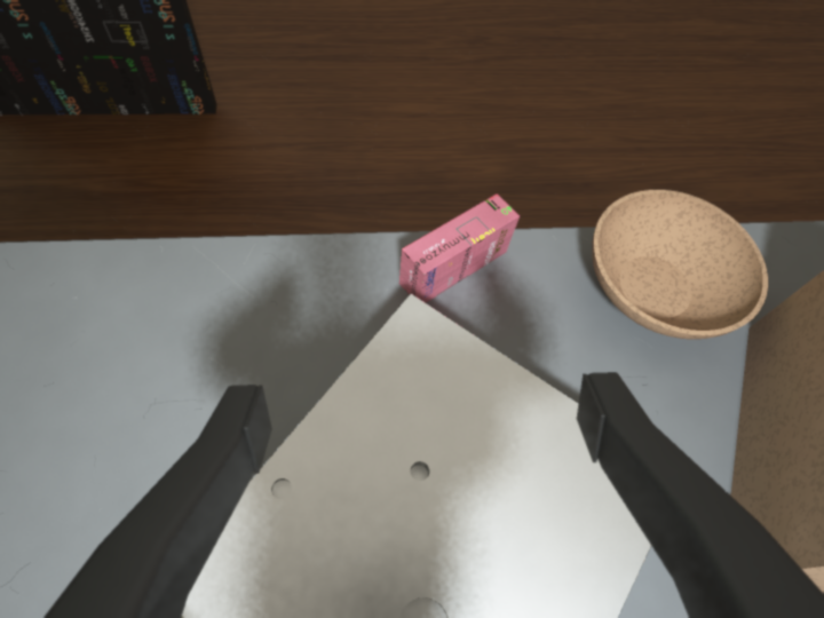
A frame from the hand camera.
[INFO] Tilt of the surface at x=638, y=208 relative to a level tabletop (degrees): 64
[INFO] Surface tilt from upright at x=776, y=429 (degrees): 0
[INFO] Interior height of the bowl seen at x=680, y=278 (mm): 32
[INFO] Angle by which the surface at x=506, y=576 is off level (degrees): 0
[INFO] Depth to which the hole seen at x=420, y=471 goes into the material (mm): 7
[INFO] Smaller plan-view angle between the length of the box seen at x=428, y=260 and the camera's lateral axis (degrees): 37
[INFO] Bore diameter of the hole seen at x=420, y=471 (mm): 9
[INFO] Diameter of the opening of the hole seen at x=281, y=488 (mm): 9
